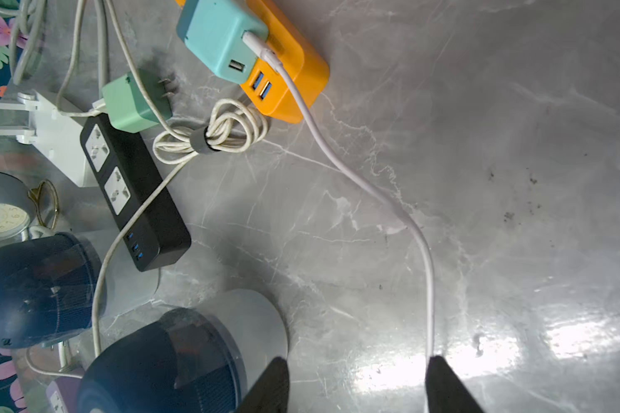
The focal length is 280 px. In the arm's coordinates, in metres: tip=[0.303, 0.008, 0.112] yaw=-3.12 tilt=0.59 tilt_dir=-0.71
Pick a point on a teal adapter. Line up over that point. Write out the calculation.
Teal adapter: pixel (218, 35)
Going straight down, the gripper lands at: (420, 281)
Gap right in the picture: about -0.109 m
Gap up in the picture: about 0.142 m
Picture right, in the arm's axes = (cos(yaw), sin(yaw)) = (cos(-3.12), sin(-3.12)) = (-1.000, -0.022)
Picture up, in the arm's axes = (-sin(yaw), cos(yaw)) = (0.022, -1.000)
Move = gap right * picture right + gap up * picture up = -0.109 * (-1.000, -0.022) + 0.142 * (0.022, -1.000) = (0.112, -0.140) m
New position = tip + move = (0.303, 0.008) + (0.112, -0.140) = (0.415, -0.132) m
Length of the move = sqrt(0.112^2 + (-0.140)^2) = 0.179 m
Lined up before moving (within 0.02 m)? 0.179 >= 0.02, so no
